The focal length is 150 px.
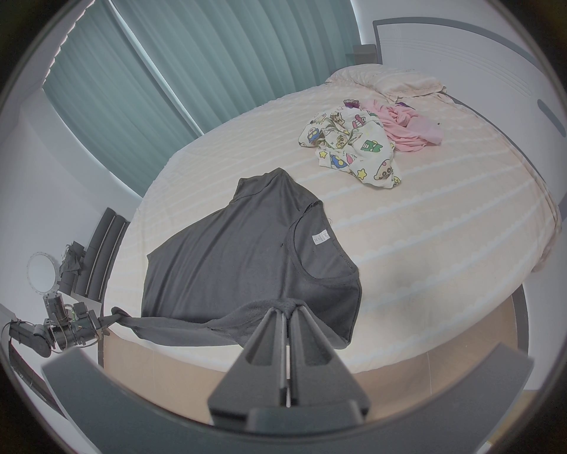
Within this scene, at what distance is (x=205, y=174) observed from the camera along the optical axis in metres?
0.62

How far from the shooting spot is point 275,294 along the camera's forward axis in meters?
0.25

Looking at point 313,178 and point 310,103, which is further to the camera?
point 310,103

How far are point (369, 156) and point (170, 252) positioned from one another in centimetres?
60.5

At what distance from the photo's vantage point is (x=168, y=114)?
109.9cm

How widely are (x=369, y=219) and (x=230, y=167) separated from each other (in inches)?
20.42

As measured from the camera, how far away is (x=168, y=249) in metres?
0.43

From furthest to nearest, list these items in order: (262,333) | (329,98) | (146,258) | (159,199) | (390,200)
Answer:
(159,199) > (329,98) > (146,258) > (390,200) > (262,333)

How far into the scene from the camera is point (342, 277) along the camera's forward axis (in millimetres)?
232

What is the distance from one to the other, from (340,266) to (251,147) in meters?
0.58

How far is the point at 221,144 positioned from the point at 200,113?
92.5cm

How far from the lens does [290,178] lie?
36.3 cm

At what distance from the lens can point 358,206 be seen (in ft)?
0.96

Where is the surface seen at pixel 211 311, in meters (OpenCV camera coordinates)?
(-0.149, 0.174, 0.274)

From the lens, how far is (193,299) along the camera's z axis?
30.5 cm

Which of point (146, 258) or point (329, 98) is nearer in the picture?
point (146, 258)

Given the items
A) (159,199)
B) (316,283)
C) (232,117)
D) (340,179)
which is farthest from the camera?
(232,117)

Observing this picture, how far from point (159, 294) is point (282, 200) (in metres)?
0.44

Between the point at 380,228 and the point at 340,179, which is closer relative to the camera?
the point at 380,228

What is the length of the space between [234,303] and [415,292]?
12.46 inches

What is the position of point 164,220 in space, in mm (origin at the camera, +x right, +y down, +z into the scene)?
(-511, -26, 557)

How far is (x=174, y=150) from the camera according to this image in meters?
1.45

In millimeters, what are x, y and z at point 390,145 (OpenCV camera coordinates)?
(240, -181, 274)
